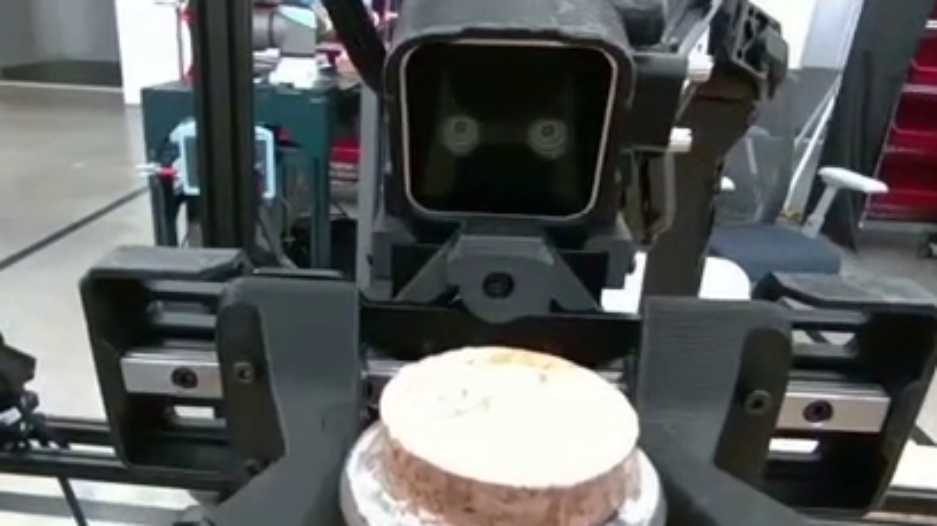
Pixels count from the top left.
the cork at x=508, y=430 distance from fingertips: 25 millimetres
